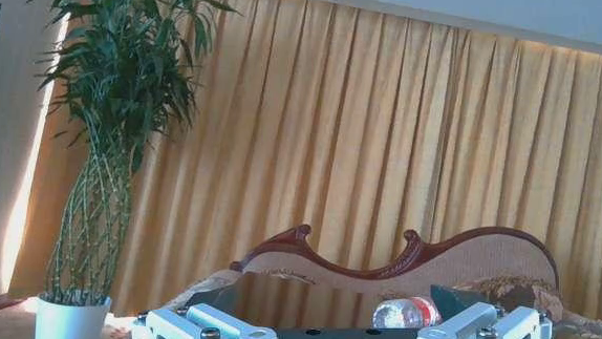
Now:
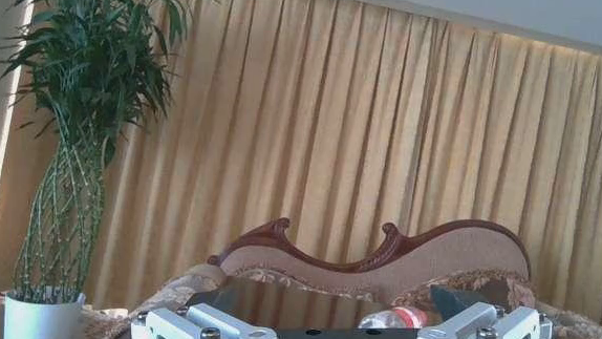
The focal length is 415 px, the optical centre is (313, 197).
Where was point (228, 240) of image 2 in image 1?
[250, 247]
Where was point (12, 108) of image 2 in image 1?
[45, 119]
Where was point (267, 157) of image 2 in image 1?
[289, 166]
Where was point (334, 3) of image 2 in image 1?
[354, 15]
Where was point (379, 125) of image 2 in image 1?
[400, 133]
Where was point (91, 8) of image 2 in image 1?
[122, 24]
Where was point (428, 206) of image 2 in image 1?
[451, 214]
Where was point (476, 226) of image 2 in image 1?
[500, 233]
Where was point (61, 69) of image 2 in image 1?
[93, 81]
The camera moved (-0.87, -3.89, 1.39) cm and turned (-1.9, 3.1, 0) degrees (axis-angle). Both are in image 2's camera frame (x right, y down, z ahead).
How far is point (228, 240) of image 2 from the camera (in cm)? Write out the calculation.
In image 1: (250, 247)
Lens distortion: small
Corrected for the turn = (250, 247) rotated by (1.9, -3.1, 0) degrees = (227, 234)
Shift in y = 234 - 240 = -6 px, too small to triangulate
Estimated depth ≈ 264.5 cm
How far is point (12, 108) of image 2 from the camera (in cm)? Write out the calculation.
In image 1: (45, 119)
Lens distortion: small
Corrected for the turn = (45, 119) rotated by (1.9, -3.1, 0) degrees = (10, 101)
Shift in y = 101 - 108 = -7 px, too small to triangulate
Estimated depth ≈ 253.9 cm
